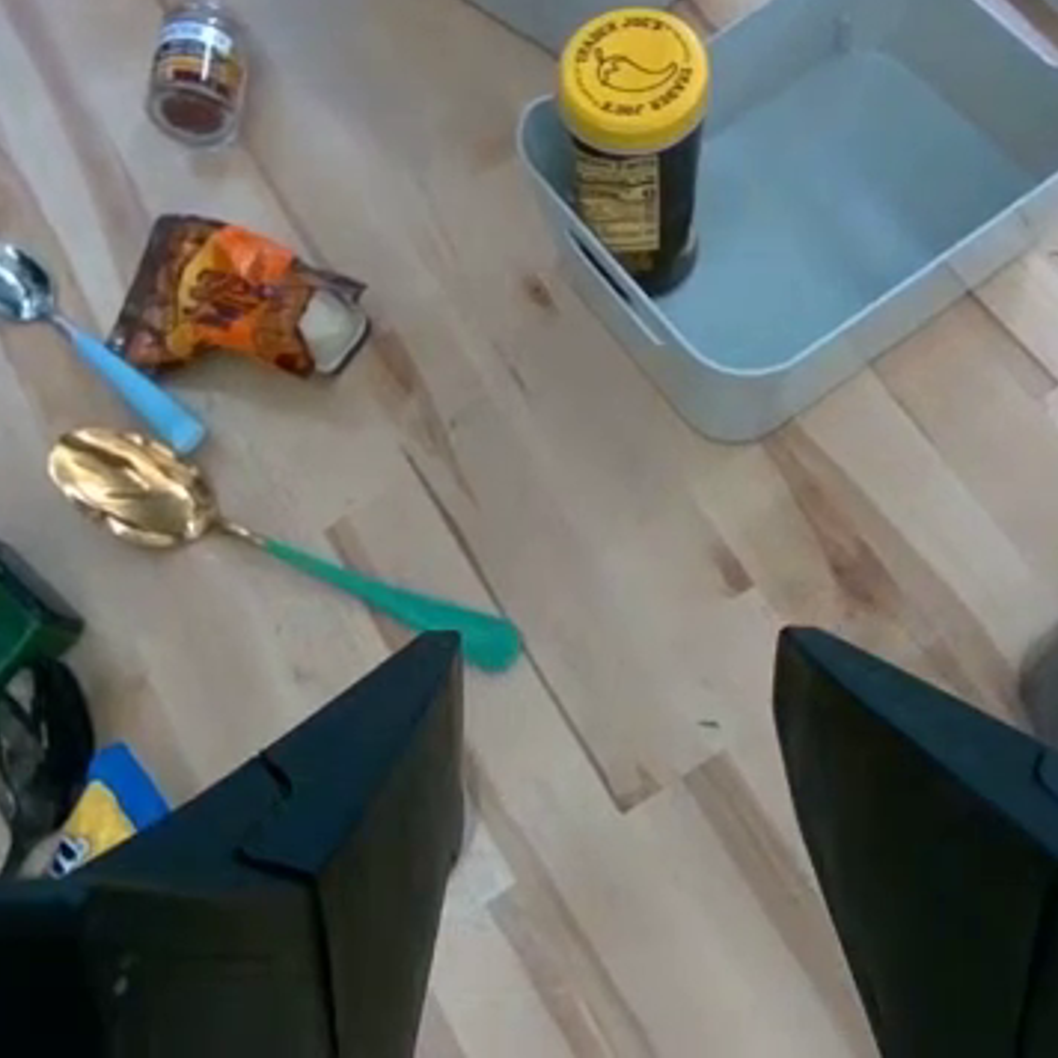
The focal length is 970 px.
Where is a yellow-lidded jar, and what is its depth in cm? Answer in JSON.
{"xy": [634, 63], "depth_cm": 30.9}
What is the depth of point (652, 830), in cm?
34.3
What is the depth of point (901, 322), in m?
0.354
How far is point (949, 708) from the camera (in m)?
0.083
